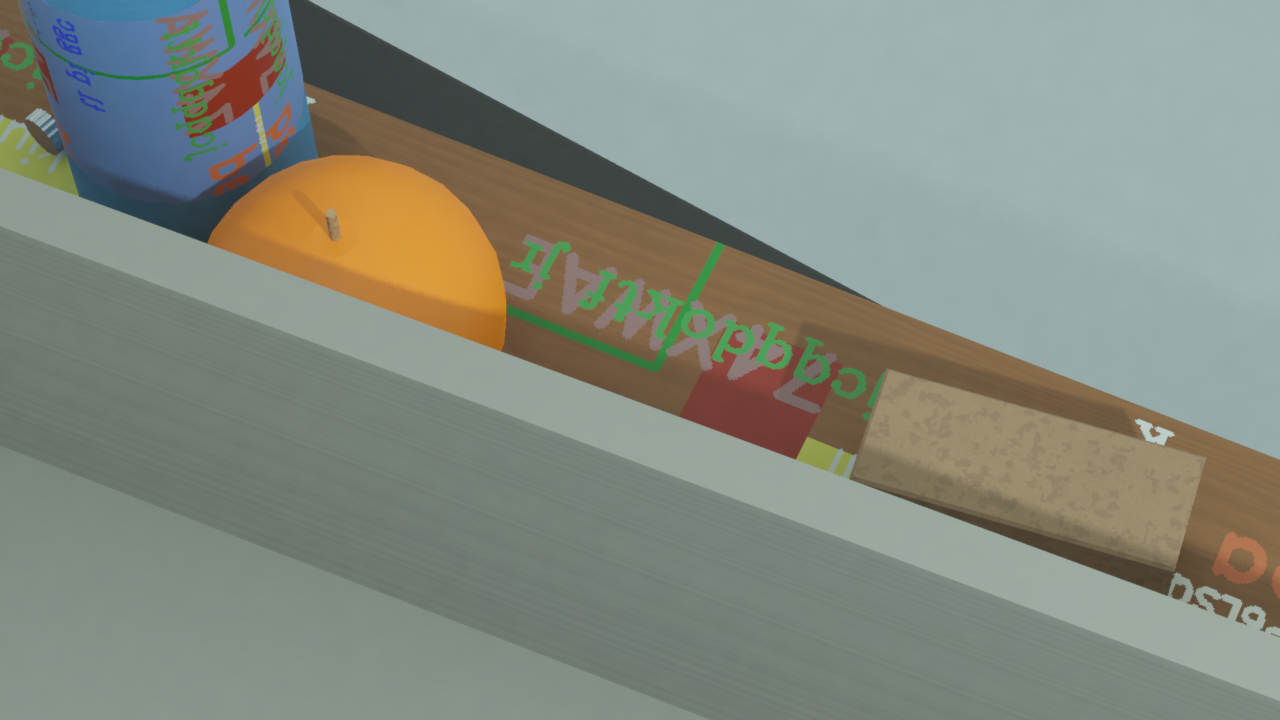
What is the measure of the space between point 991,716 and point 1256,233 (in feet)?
3.882

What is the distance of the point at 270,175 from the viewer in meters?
0.812

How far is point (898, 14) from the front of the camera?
75.98 inches

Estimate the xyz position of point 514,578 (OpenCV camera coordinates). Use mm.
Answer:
(-28, 49, 753)

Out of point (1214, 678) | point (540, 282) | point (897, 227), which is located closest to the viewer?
point (1214, 678)

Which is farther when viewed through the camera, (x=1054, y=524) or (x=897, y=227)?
(x=897, y=227)

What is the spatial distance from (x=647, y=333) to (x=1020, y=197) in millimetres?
1064

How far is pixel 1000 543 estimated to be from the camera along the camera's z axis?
667mm

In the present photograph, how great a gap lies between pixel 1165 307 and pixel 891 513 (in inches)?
46.76

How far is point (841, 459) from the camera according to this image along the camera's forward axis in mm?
811

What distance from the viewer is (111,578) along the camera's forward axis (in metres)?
0.797

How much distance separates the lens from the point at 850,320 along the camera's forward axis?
830 mm

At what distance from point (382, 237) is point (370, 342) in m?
0.078

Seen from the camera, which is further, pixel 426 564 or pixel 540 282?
pixel 540 282

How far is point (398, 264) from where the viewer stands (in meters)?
0.764

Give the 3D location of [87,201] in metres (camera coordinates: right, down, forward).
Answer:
(-0.116, -0.033, 0.709)

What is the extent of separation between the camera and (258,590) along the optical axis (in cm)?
79.4

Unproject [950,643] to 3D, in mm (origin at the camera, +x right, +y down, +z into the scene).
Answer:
(63, 58, 688)

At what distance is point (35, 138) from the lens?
85.8 cm

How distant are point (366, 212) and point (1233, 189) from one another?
1.168 m

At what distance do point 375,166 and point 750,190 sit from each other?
3.608ft

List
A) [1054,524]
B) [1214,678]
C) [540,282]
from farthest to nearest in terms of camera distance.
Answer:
[540,282] → [1054,524] → [1214,678]

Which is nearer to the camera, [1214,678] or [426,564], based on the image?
[1214,678]
